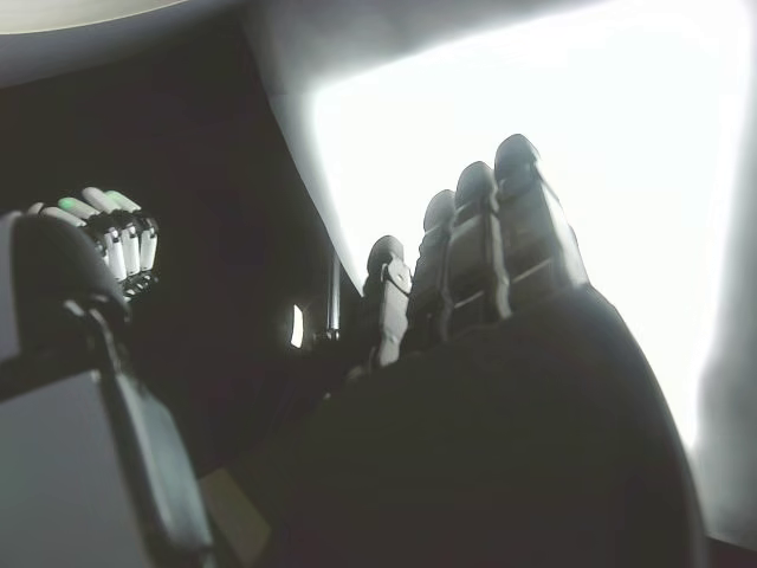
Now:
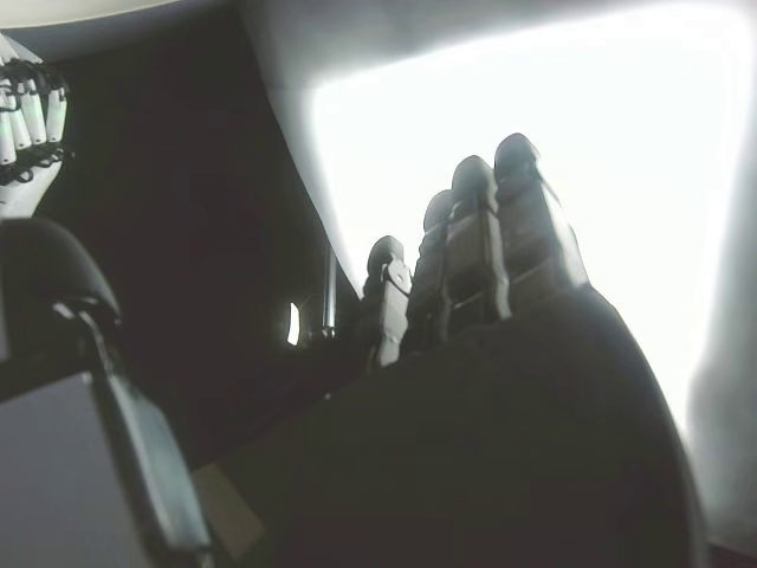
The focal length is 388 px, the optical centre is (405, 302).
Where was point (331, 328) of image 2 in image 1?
[335, 330]
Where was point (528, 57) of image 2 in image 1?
[523, 50]
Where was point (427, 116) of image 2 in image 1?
[425, 114]
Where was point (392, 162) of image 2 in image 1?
[391, 162]
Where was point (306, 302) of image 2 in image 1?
[310, 304]
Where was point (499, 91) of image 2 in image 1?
[496, 86]
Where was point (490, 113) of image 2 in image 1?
[487, 108]
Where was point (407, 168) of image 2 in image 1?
[406, 167]
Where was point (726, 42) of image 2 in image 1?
[722, 26]
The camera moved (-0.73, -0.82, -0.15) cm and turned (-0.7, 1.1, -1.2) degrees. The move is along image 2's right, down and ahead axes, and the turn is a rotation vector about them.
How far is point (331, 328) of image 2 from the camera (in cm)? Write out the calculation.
Same point in image 1: (335, 330)
Lens distortion: small
Corrected for the turn = (335, 330) rotated by (0.7, -1.1, 1.2) degrees = (327, 324)
Shift in x = 327 − 331 = -4 px, too small to triangulate
Depth by eye ≈ 75.0 cm
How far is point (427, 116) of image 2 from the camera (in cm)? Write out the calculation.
Same point in image 1: (425, 114)
Lens distortion: small
Corrected for the turn = (425, 114) rotated by (0.7, -1.1, 1.2) degrees = (422, 109)
Shift in y = 109 − 116 = -7 px, too small to triangulate
Depth by eye ≈ 48.3 cm
